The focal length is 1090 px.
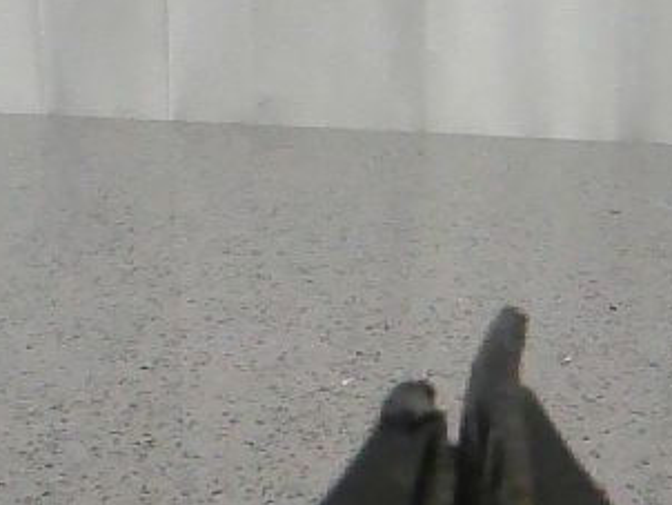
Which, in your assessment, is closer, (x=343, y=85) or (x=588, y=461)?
(x=588, y=461)

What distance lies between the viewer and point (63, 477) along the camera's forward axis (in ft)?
1.12

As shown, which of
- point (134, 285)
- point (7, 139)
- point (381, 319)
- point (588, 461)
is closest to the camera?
point (588, 461)

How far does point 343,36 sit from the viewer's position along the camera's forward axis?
78.0 centimetres

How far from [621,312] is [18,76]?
523 mm

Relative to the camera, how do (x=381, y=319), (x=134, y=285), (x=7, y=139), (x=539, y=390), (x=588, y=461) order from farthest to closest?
(x=7, y=139), (x=134, y=285), (x=381, y=319), (x=539, y=390), (x=588, y=461)

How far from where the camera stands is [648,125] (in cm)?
77.5

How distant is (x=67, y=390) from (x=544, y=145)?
1.489 ft

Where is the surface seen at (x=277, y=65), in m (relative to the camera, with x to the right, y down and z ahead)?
(-0.042, -0.135, 0.793)

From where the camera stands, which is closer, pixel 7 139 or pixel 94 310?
pixel 94 310

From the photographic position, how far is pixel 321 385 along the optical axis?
0.40 metres

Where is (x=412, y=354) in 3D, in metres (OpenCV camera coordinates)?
(0.030, 0.039, 0.421)

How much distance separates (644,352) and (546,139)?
1.268 feet

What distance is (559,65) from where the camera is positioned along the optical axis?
76.8 centimetres

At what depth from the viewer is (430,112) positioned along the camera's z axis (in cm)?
79.2

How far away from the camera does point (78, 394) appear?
1.293 ft

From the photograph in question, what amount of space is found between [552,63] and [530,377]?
0.42m

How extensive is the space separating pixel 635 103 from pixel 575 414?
450 mm

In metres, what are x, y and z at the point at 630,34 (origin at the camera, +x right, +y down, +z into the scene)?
(0.209, -0.155, 0.753)

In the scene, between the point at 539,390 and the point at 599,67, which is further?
the point at 599,67

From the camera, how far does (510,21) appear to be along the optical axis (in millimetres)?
760

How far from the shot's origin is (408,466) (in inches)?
3.81

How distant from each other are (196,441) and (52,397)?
2.46 inches
